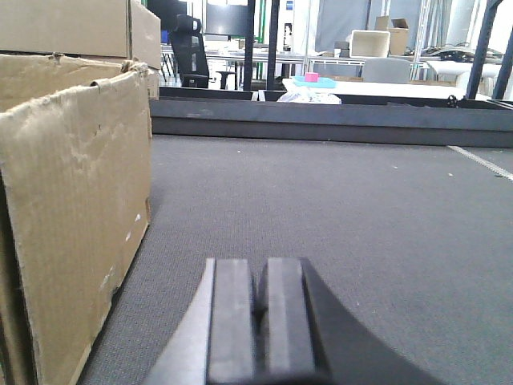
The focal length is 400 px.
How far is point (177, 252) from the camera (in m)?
0.437
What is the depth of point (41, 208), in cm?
19.7
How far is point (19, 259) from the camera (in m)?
0.179
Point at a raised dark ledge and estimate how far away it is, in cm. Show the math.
Position in the image: (321, 120)
Edge pixels: (331, 140), (332, 105)
Size in the image = √((332 - 331)² + (140 - 105)²) = 35 px
Actual size ≈ 8.1 cm
Depth = focal length × actual size / size in the image = 400 × 8.1 / 35 = 92.6 cm
